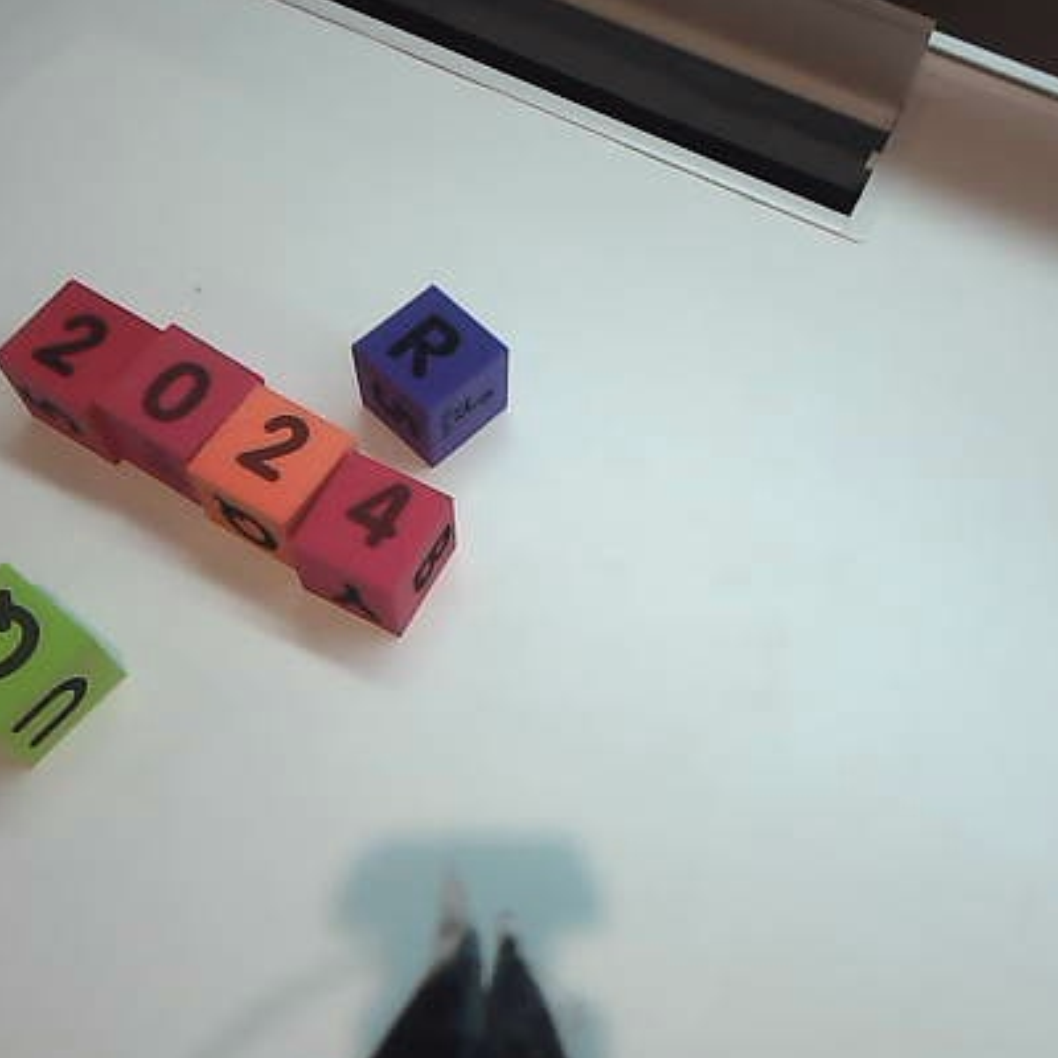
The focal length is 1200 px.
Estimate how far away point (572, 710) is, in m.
0.523
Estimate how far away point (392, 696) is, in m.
0.519
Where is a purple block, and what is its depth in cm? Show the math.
Position in the image: (429, 371)
Opposite edges: (387, 318), (479, 428)
Size in the image = sqrt((479 - 387)**2 + (428 - 318)**2) = 143 px
Actual size ~ 6.6 cm
Distance from the camera = focal length * actual size / size in the image = 1200 * 6.6 / 143 = 55.4 cm
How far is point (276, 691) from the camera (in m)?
0.516
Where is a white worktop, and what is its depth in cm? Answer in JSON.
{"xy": [927, 530], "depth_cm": 57.7}
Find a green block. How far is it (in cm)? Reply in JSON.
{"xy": [14, 662], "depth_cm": 46.1}
